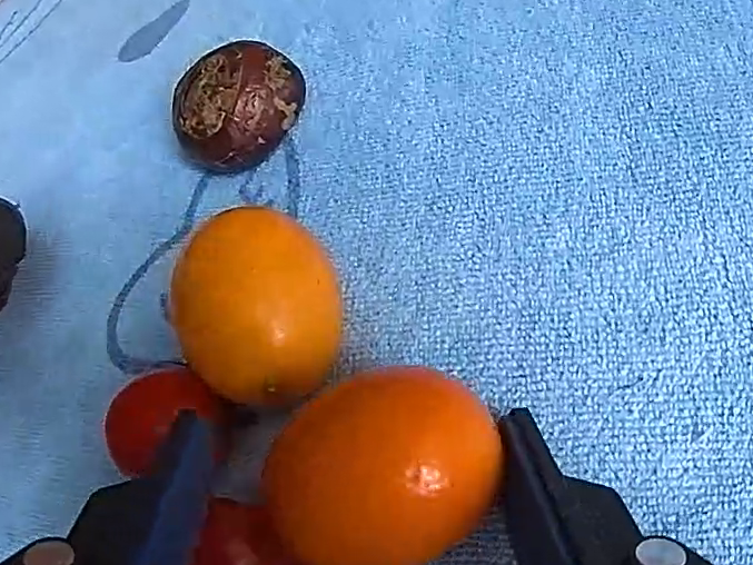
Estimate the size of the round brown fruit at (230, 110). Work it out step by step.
Real span ≈ 3.9 cm
Opposite edges: (191, 159), (278, 50)
Span in the image = √((278 − 191)² + (159 − 50)²) = 139 px
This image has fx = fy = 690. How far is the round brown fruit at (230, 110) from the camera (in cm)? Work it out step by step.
Depth = focal length × real span / span in the image = 690 × 3.9 / 139 = 19.4 cm
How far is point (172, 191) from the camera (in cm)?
20.3
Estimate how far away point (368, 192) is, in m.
0.17
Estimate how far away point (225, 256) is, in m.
0.14
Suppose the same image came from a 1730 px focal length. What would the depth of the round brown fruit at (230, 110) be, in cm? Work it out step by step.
Depth = focal length × real span / span in the image = 1730 × 3.9 / 139 = 48.5 cm
